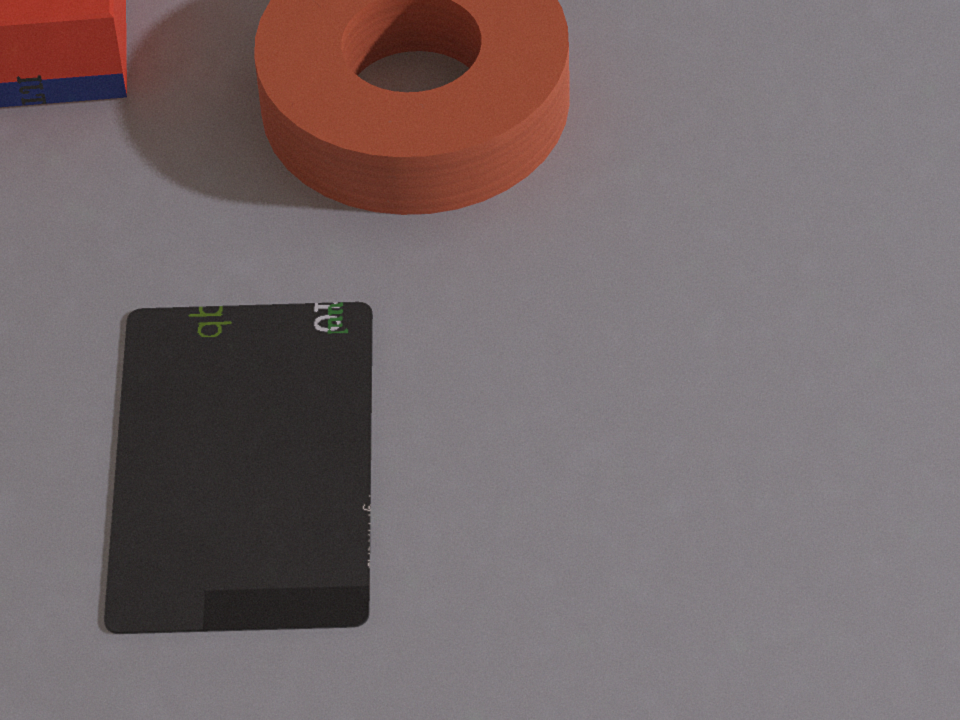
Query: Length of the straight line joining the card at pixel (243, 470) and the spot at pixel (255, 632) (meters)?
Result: 0.041 metres
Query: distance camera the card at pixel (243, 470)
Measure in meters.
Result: 0.659 metres
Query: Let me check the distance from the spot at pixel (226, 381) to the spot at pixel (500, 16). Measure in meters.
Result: 0.111 metres
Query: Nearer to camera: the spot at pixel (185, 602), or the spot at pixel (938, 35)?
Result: the spot at pixel (185, 602)
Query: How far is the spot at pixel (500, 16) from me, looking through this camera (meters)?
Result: 0.717 metres
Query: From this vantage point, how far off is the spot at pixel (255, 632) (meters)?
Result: 0.634 metres
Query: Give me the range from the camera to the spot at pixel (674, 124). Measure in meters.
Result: 0.720 metres
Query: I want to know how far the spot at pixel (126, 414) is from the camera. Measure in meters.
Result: 0.670 metres
